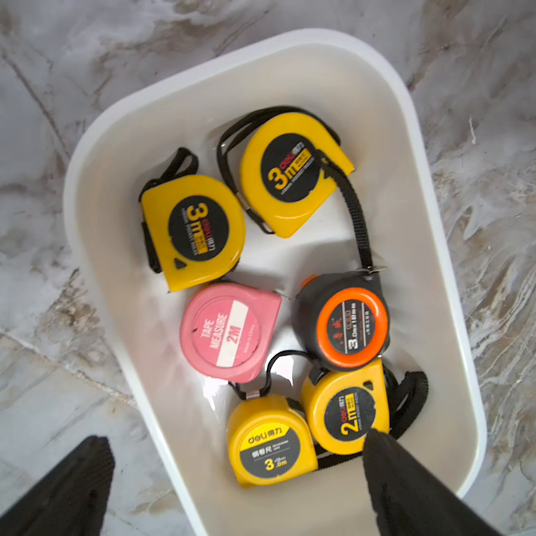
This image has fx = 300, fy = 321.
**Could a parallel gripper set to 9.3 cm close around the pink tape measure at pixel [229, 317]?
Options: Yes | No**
Yes

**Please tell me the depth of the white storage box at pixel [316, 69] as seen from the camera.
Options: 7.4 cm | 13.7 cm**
13.7 cm

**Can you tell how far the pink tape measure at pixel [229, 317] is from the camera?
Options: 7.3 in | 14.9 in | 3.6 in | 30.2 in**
7.3 in

